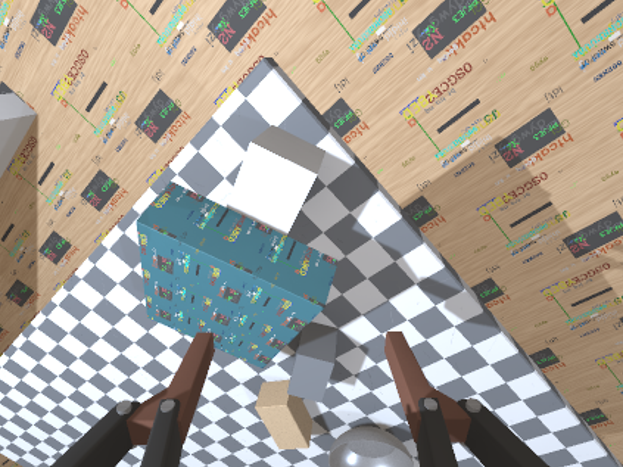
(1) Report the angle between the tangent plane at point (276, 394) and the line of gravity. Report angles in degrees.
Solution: 0
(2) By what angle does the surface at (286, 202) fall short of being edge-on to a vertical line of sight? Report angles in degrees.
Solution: 90
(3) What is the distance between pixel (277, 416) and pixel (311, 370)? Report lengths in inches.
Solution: 4.3
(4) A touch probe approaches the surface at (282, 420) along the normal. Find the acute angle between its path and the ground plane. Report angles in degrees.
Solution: 90
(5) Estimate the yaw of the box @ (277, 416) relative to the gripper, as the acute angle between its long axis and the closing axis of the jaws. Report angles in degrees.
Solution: 70
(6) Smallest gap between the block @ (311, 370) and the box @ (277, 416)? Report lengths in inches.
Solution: 1.5
